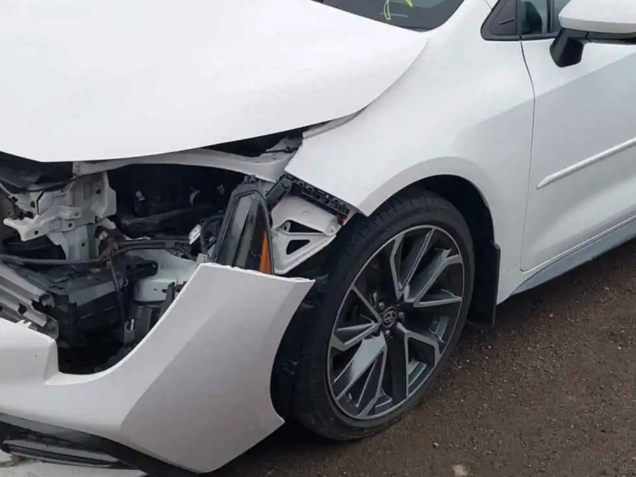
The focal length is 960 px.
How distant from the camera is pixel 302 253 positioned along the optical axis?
97.1 inches

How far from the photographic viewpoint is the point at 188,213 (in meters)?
2.65

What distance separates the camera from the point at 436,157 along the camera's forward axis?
8.71 ft

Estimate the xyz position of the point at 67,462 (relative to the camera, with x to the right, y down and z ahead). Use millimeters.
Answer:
(-629, 560, 2509)

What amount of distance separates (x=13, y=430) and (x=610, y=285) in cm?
248

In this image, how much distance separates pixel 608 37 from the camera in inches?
112

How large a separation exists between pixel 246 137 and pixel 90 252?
0.53 meters

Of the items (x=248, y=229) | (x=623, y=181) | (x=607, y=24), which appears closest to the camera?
(x=248, y=229)

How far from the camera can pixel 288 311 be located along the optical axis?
8.04ft

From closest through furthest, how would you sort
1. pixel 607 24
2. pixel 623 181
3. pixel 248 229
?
pixel 248 229 → pixel 607 24 → pixel 623 181

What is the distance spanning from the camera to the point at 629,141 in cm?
338

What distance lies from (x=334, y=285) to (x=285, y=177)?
0.32m

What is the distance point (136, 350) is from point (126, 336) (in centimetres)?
18

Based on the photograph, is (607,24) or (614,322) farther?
(614,322)

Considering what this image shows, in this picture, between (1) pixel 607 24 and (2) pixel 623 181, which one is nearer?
(1) pixel 607 24

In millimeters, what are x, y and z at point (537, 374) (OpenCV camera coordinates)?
(760, 468, 3355)

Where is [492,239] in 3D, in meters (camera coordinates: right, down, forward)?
(0.55, 0.00, 3.02)

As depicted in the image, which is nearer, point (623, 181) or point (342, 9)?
point (342, 9)

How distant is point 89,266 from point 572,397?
1681mm

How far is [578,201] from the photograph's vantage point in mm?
3307

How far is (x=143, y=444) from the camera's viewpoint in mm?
2399

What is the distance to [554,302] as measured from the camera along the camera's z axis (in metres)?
3.81

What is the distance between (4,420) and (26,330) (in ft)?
0.79
